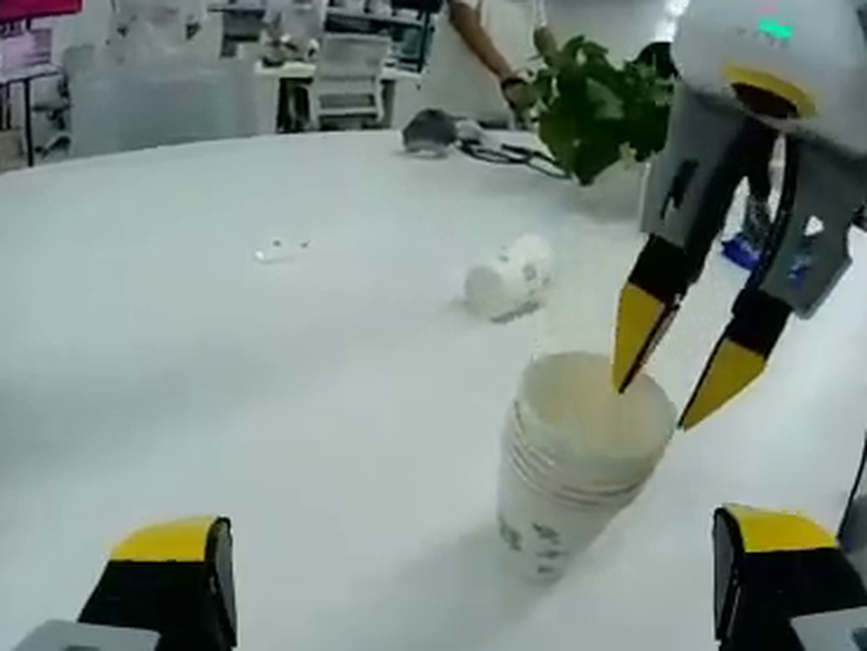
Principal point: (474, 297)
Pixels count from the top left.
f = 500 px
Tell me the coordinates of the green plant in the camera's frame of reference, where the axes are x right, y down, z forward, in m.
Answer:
(0.213, -0.284, 0.749)
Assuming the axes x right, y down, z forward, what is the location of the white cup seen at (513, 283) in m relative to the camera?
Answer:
(0.040, -0.004, 0.470)
